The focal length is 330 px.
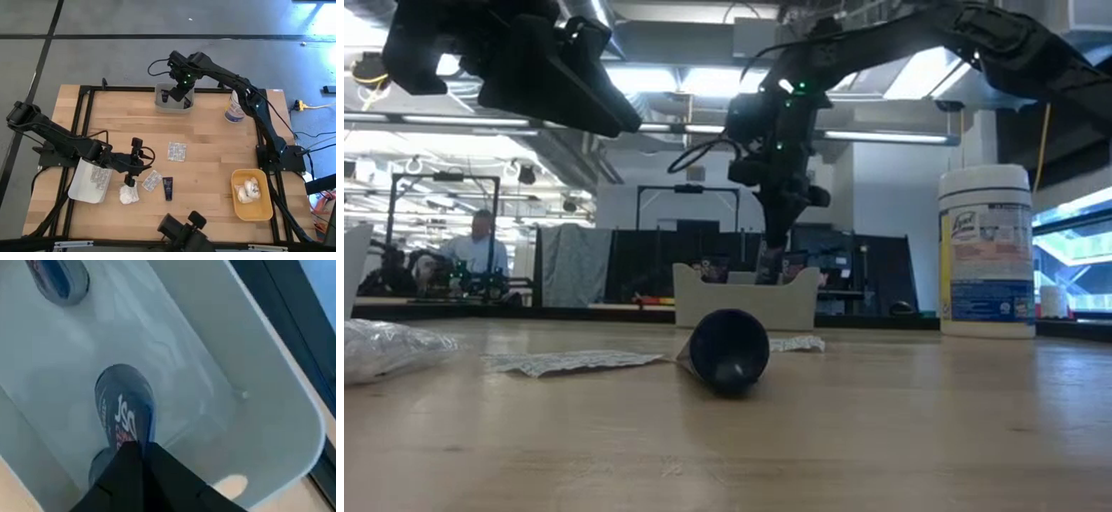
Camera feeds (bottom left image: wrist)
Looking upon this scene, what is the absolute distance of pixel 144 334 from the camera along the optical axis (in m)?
0.216

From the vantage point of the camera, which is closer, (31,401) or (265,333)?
(265,333)

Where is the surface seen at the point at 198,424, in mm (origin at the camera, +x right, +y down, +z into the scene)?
(19, 25, 228)

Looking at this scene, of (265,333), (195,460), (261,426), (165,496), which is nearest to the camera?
(165,496)

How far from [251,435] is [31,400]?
0.138 m

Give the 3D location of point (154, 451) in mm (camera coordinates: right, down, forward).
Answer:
(-4, 19, 98)

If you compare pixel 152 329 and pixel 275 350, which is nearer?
pixel 275 350

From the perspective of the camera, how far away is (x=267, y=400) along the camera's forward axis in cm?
18.8

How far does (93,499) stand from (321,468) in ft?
0.654

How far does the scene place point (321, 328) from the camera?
608mm

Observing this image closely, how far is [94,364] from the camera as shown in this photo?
0.213 metres

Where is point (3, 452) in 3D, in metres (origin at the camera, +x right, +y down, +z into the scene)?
(-0.085, 0.034, 0.160)

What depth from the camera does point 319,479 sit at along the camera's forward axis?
23.1 cm

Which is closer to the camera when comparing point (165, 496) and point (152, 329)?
point (165, 496)

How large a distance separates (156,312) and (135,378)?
0.234 ft

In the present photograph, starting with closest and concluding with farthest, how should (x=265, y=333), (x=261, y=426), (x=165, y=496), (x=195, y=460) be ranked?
(x=165, y=496) → (x=265, y=333) → (x=261, y=426) → (x=195, y=460)

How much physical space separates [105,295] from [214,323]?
0.231 ft

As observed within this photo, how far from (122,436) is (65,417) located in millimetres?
99

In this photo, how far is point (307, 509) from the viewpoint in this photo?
0.249 meters

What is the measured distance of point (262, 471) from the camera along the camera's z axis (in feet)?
0.559

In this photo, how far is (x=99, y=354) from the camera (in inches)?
8.36

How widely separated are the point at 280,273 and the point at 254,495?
1.651 ft

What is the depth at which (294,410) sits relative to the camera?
0.166 meters
